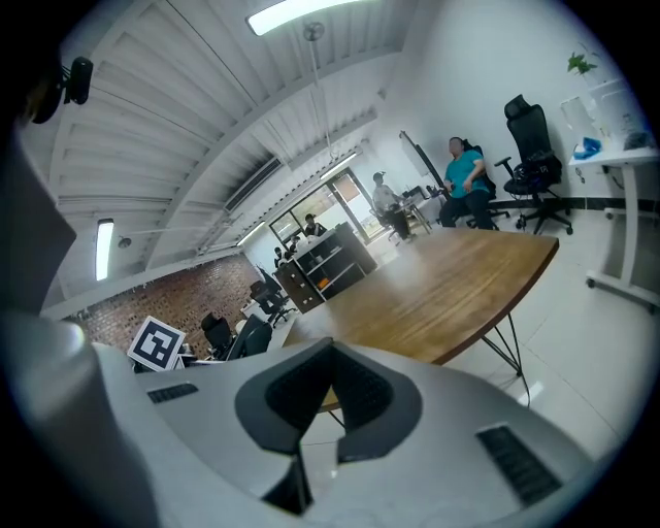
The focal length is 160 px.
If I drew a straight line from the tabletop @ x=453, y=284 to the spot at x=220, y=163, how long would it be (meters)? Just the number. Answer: 2.79
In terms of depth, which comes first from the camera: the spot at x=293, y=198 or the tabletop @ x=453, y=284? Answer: tabletop @ x=453, y=284
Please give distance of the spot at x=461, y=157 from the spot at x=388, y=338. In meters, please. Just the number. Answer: 2.22
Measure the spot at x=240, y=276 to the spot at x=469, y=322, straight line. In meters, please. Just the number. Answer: 5.07
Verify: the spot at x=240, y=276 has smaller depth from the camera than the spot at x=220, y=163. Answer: no
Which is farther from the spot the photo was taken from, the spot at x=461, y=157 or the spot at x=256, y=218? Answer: spot at x=256, y=218
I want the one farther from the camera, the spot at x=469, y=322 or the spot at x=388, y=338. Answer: spot at x=388, y=338
